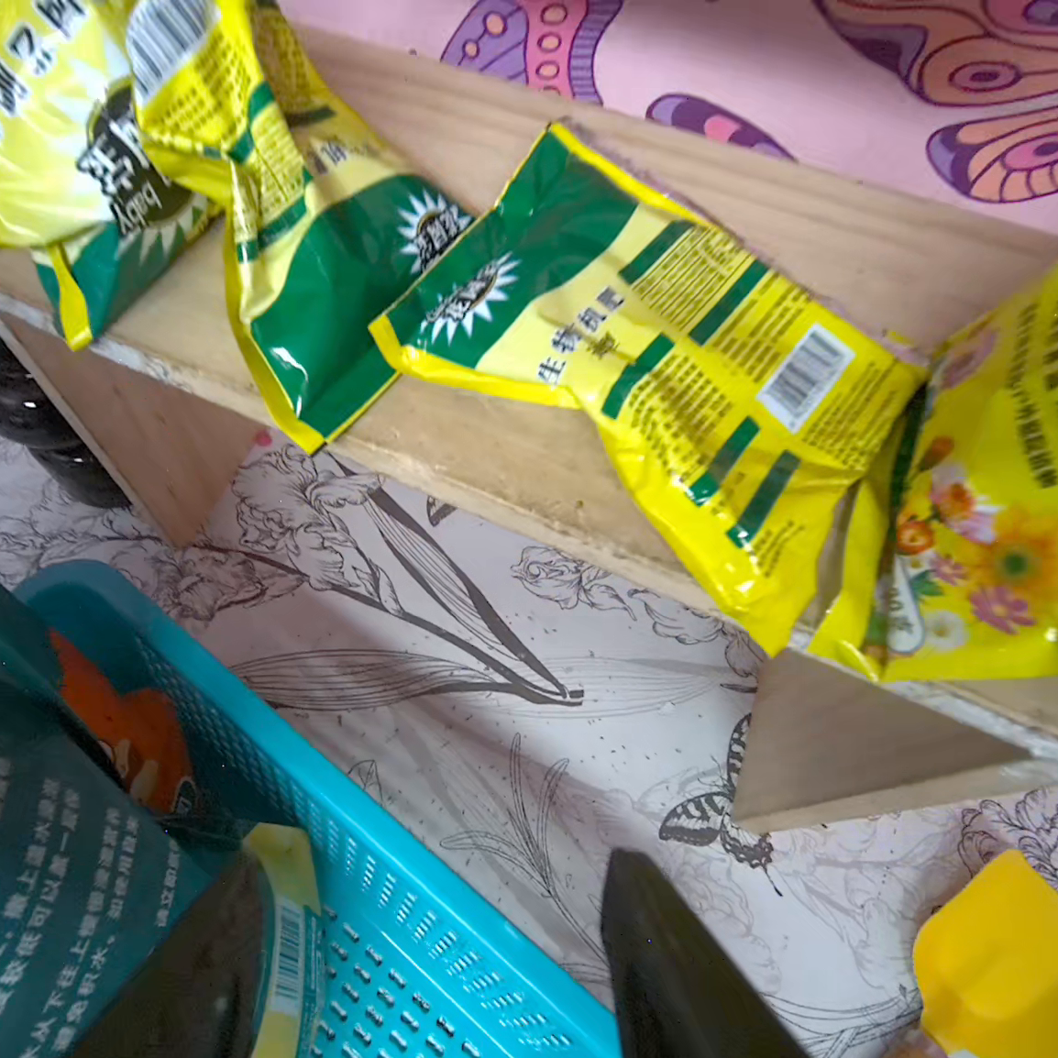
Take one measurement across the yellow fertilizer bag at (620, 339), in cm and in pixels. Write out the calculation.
True size ≈ 14.2 cm
Edge pixels: (472, 226), (838, 506)
Size in the image = √((838 − 472)² + (506 − 226)²) = 461 px
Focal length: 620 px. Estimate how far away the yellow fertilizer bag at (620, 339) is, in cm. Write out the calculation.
Depth = focal length × true size / size in the image = 620 × 14.2 / 461 = 19.1 cm
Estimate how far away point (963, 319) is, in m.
0.22
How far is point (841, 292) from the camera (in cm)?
22.6
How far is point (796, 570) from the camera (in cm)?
16.6
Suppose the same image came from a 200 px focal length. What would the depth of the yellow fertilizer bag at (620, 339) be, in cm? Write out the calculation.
Depth = focal length × true size / size in the image = 200 × 14.2 / 461 = 6.2 cm
